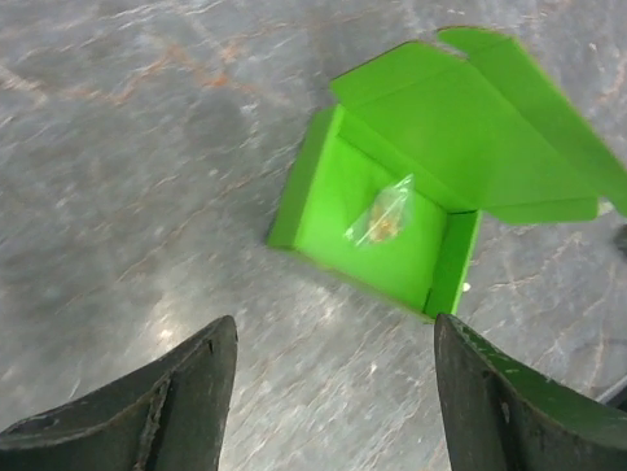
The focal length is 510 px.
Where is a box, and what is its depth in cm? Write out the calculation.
Location: (478, 125)
Endpoints: (289, 251), (570, 103)
Size in pixels = √((570 − 289)² + (251 − 103)²) = 318 px
Physical size ≈ 13.9 cm
Depth = focal length × physical size ÷ size in pixels = 510 × 13.9 ÷ 318 = 22.3 cm
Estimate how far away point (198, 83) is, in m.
0.242
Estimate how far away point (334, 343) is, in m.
0.291
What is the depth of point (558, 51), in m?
0.437
